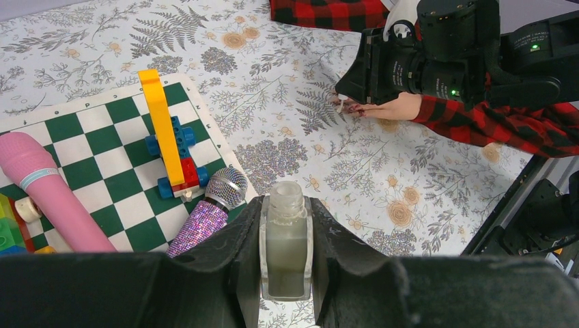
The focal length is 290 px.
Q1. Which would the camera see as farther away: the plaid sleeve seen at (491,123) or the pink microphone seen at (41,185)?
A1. The plaid sleeve is farther.

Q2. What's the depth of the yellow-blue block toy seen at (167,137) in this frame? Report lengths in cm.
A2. That's 28.4 cm.

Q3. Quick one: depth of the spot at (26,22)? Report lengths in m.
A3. Estimated at 0.442 m.

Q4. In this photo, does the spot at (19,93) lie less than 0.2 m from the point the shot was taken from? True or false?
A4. False

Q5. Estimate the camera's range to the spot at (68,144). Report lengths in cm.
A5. I'd say 37.9 cm.

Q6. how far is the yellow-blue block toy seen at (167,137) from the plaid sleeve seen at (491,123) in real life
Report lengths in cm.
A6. Looks like 56.9 cm.

